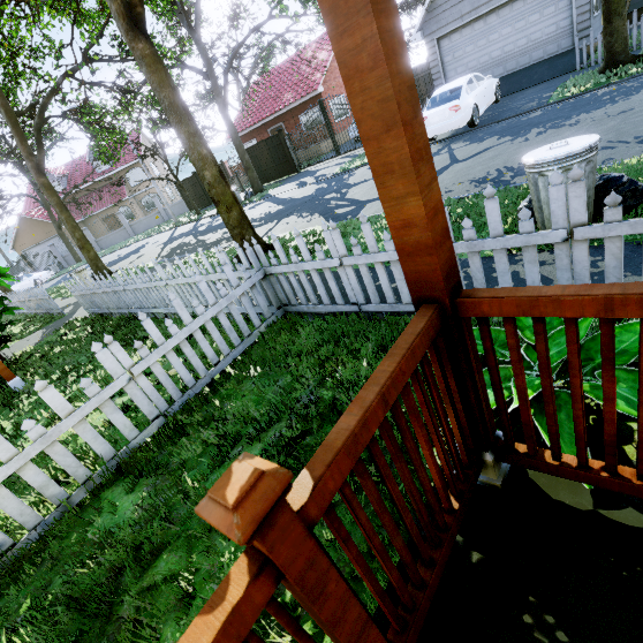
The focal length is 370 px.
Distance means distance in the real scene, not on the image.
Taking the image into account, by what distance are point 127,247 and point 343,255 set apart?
99.6 feet

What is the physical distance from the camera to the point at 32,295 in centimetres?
1386

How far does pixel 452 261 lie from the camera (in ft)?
4.00

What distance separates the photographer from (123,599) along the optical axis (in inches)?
87.7

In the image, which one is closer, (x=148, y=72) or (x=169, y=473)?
(x=169, y=473)

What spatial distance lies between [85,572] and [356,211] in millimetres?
8751

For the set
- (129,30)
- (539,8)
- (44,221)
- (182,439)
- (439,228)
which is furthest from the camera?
(44,221)

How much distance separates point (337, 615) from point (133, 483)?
2963 millimetres

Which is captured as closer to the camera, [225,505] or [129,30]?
[225,505]

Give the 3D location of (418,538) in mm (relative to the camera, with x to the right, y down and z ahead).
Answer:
(319, 714, 1188)

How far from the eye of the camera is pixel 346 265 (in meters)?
3.88

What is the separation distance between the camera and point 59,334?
32.8 ft

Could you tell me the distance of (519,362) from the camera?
124cm

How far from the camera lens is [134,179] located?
43.0 meters

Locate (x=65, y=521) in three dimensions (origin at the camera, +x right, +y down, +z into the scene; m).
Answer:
(-2.09, 1.64, 2.94)

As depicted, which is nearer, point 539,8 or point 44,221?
point 539,8

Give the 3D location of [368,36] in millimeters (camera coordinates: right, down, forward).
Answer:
(110, -674, 897)

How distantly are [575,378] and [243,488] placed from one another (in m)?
1.07

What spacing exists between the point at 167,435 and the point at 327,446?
128 inches

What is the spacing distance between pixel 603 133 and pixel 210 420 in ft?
27.8

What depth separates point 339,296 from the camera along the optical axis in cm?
422

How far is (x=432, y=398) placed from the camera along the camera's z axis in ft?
4.20

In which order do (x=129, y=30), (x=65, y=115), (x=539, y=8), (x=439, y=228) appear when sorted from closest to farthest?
(x=439, y=228), (x=129, y=30), (x=539, y=8), (x=65, y=115)
